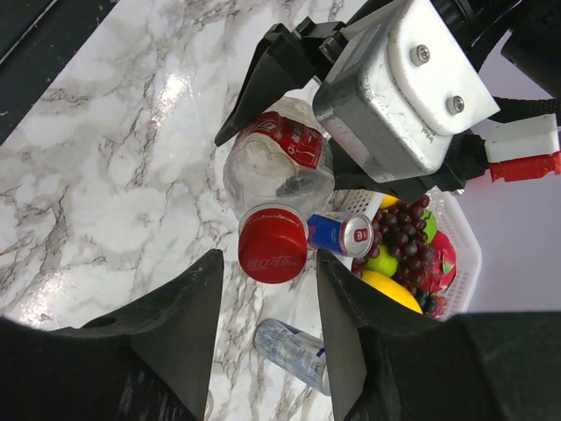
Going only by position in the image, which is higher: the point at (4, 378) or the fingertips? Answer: The fingertips
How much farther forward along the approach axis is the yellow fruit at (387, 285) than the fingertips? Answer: 16.0 cm
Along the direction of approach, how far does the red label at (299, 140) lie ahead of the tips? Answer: 7.6 cm
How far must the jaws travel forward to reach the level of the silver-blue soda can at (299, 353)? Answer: 5.2 cm
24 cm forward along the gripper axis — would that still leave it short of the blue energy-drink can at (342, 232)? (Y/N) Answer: N
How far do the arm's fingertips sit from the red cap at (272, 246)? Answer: 1.0 cm
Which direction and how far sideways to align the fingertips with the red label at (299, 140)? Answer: Right 1.6 cm
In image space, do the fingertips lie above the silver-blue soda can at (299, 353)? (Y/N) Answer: Y
